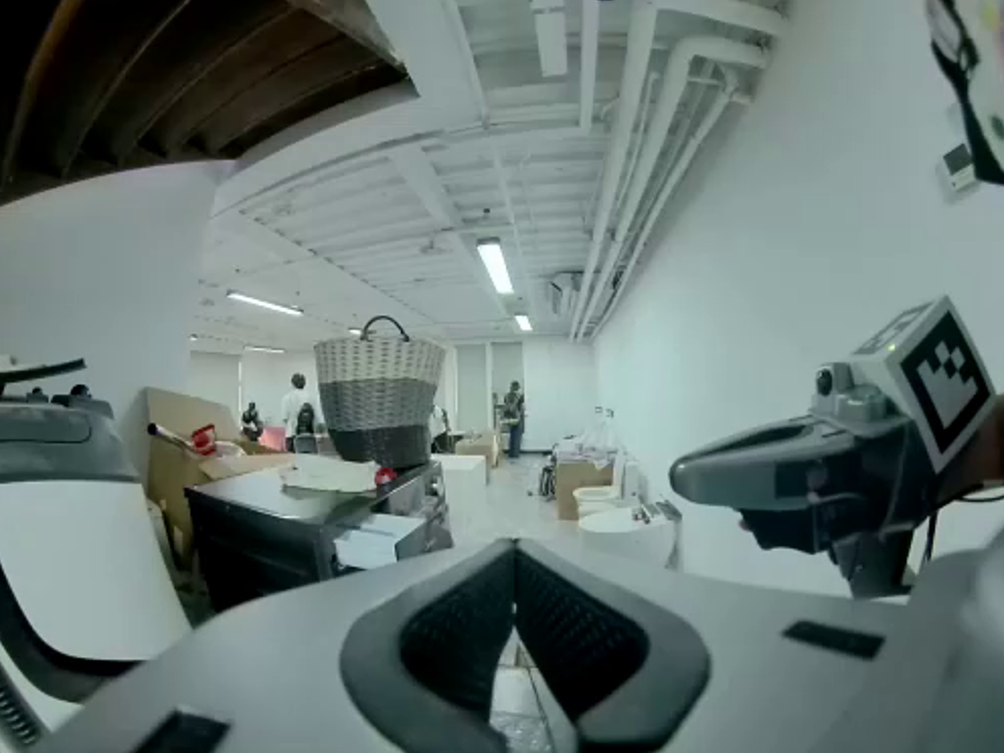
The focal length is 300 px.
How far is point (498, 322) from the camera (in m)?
4.76
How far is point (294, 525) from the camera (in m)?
0.47
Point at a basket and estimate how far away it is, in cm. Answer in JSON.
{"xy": [377, 385], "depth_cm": 86.0}
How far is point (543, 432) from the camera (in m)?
4.86
